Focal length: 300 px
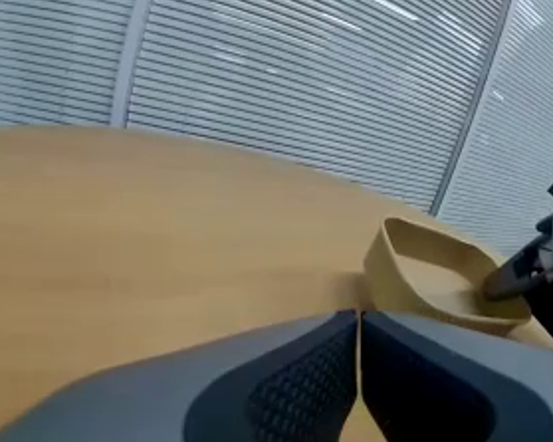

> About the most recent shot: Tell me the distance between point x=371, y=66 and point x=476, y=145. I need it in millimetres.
Around 616 mm.
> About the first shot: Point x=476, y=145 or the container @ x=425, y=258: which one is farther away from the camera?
Farther: point x=476, y=145
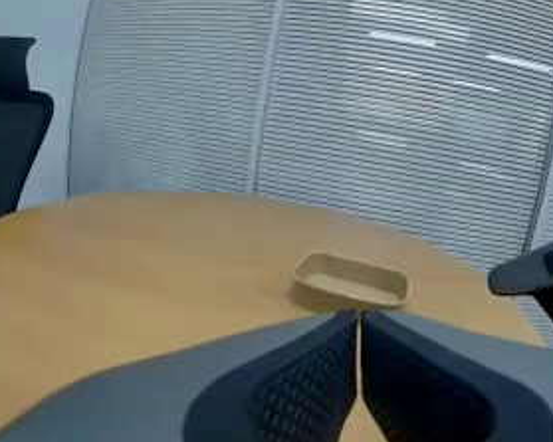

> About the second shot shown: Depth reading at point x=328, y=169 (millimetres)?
1163 mm.
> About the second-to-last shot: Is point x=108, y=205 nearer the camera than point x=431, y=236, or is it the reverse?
Point x=431, y=236 sits closer.
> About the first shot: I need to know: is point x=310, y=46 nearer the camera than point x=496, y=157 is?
Yes.
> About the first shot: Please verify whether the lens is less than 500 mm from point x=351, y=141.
No.
